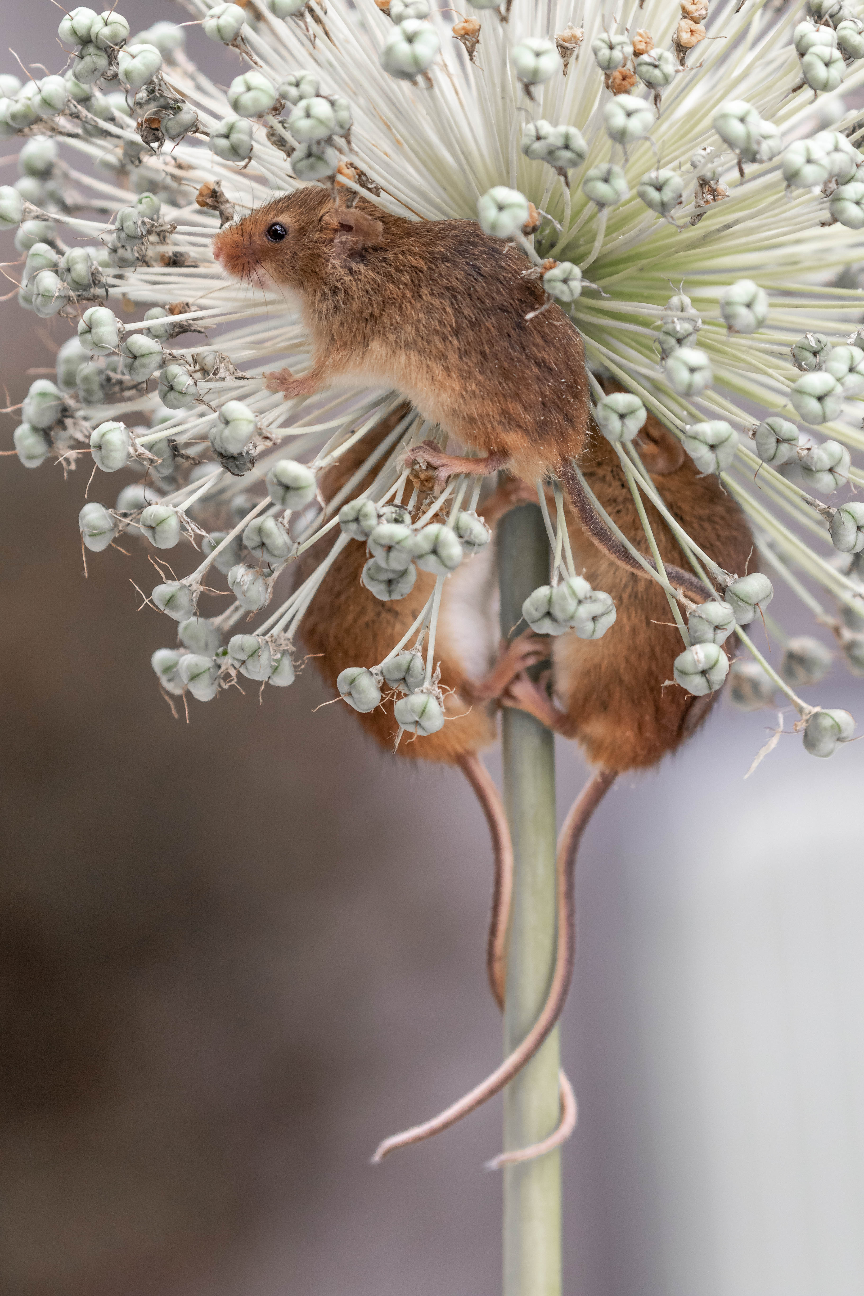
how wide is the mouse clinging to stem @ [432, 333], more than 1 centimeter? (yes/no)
Yes
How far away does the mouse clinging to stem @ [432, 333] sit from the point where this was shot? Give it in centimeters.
16.4
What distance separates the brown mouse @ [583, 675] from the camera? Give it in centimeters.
18.6
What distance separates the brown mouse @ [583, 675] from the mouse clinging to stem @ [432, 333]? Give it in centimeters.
5.0
